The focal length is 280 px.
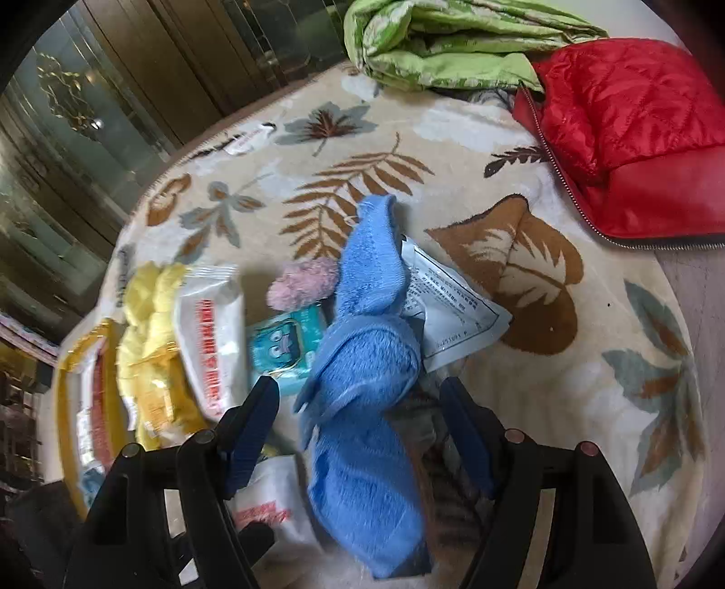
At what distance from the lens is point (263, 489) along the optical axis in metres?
0.138

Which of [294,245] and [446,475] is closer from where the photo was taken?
[446,475]

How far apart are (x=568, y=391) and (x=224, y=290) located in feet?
0.740

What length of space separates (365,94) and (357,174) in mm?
205

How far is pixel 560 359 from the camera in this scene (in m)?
0.143

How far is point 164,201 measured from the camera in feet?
1.178

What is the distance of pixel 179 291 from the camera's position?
0.161 m

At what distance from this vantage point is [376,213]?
183mm

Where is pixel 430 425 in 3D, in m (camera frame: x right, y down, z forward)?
(0.040, 0.067, 0.145)

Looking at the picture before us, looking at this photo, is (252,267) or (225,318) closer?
(225,318)

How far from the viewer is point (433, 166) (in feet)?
0.767

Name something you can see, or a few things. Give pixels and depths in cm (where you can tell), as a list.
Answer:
- blue towel (362, 362): 12.1 cm
- glossy quilted red jacket (635, 135)
- folded green cloth (453, 41)
- small pink plush (303, 282): 17.1 cm
- teal pack (285, 349): 17.4 cm
- flat printed sachet (448, 312): 15.5 cm

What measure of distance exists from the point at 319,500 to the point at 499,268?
17.7cm

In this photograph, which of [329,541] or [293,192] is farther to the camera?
[293,192]

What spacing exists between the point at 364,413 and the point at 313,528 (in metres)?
0.085

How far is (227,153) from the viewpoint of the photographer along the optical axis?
0.370m

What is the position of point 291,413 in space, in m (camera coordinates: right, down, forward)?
(-0.046, 0.072, 0.176)

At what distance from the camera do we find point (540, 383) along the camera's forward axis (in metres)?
0.141
